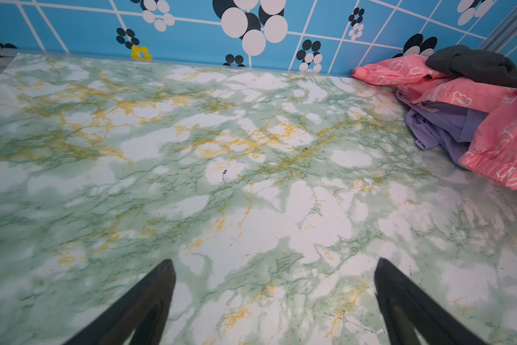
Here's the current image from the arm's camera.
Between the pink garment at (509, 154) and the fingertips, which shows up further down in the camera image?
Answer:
the fingertips
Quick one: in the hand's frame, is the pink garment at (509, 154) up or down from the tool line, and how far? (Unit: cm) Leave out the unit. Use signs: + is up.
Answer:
-5.1
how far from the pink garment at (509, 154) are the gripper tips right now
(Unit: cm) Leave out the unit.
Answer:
40.7
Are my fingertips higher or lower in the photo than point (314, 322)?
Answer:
higher
